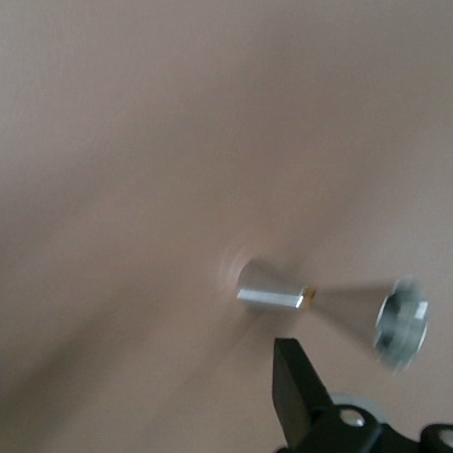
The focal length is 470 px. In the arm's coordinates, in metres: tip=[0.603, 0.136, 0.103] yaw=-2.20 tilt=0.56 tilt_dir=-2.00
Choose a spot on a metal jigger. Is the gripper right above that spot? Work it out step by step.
Metal jigger: pixel (331, 306)
Where the gripper would land: (44, 286)
Offset right in the picture ≈ 0.157 m
Offset up in the picture ≈ -0.022 m
Picture right, in the arm's axes = (cos(yaw), sin(yaw)) = (cos(-2.20), sin(-2.20)) = (-0.589, -0.808)
Picture up, in the arm's axes = (-sin(yaw), cos(yaw)) = (0.808, -0.589)
Move = offset right · picture right + offset up · picture up = 0.157 · (-0.589, -0.808) + (-0.022) · (0.808, -0.589) = (-0.110, -0.114) m
Target = tip + move = (0.603, 0.136) + (-0.110, -0.114) = (0.493, 0.022) m
Distance to move = √((-0.110)² + (-0.114)²) = 0.158 m
Lined up (within 0.02 m)? 0.158 ≥ 0.02, so no
